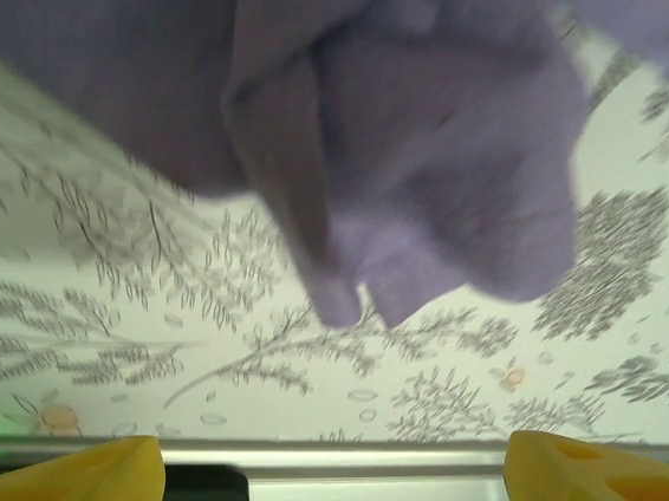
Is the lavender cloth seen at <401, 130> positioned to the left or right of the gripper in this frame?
Right.

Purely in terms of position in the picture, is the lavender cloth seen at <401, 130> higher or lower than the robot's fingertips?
Higher.

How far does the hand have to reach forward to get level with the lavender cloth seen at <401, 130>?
4.2 cm.

